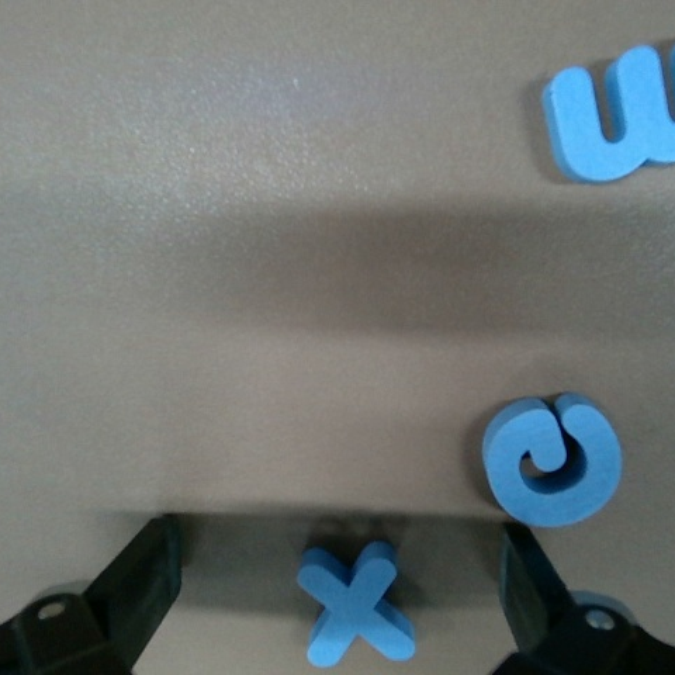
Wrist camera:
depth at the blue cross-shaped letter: 140 mm
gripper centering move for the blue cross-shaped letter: 4 mm to the right; 0 mm down
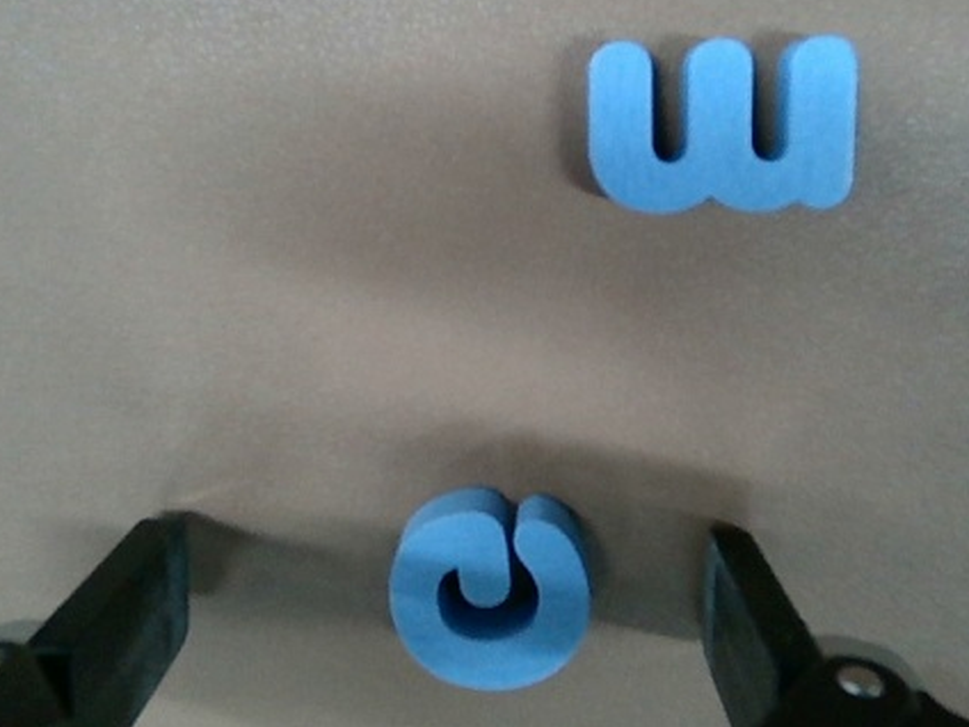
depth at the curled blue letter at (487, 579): 138 mm
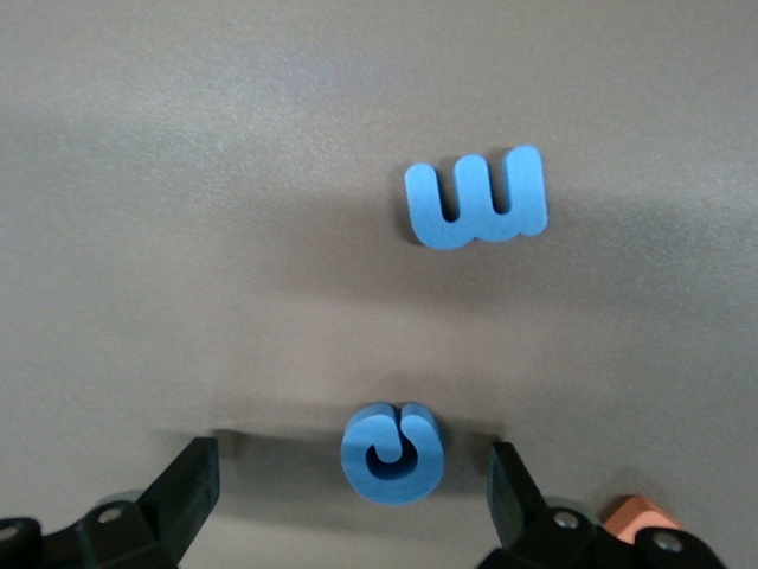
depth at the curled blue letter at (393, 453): 140 mm
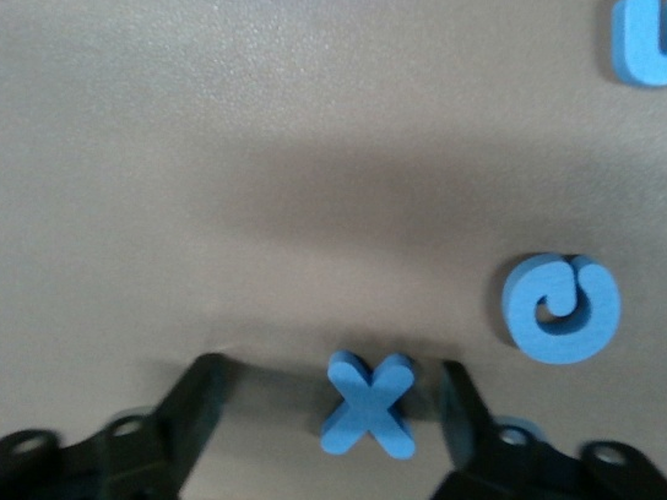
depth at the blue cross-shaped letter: 144 mm
